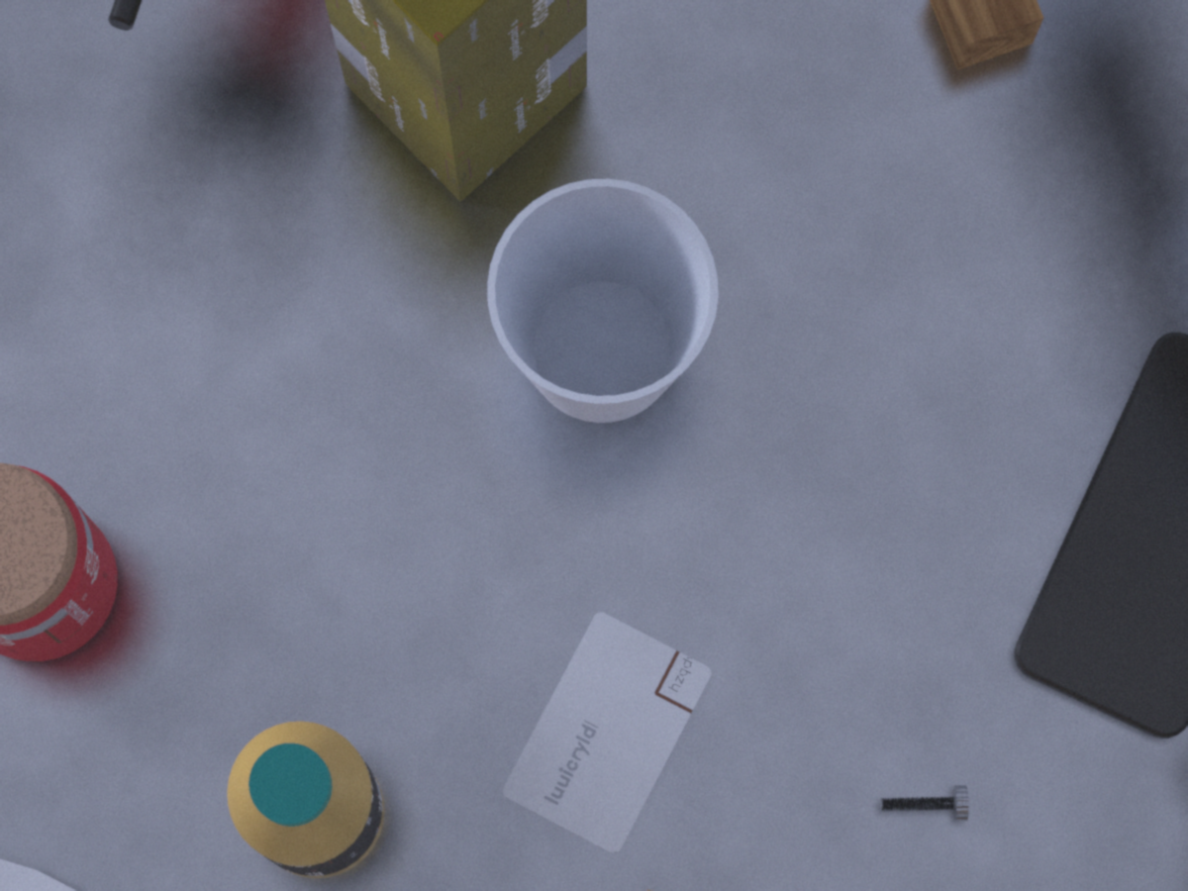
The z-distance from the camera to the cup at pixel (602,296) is 4 ft.
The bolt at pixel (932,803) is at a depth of 4 ft.
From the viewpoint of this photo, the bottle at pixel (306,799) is 4 ft away.
